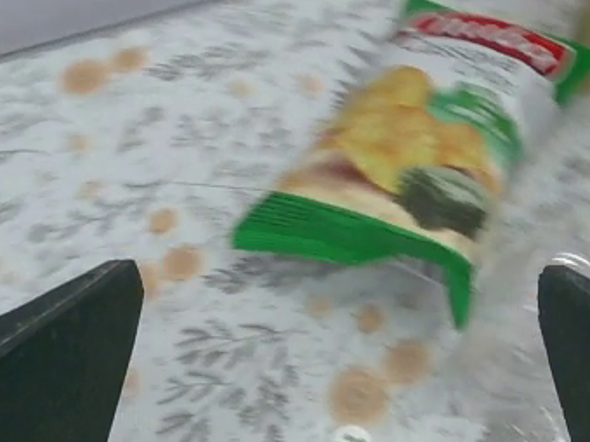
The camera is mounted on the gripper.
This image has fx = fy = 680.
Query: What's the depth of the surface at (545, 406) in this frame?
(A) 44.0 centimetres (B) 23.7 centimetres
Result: (A)
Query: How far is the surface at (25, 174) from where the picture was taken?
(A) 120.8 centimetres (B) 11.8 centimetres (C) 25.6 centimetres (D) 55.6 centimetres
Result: (D)
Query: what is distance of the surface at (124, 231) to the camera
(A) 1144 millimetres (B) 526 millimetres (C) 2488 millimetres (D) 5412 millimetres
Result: (B)
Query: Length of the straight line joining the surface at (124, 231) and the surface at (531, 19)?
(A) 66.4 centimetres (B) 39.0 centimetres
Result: (B)
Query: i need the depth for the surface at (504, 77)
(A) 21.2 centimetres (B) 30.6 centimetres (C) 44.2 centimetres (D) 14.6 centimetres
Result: (C)
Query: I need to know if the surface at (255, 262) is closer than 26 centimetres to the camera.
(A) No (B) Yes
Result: (A)
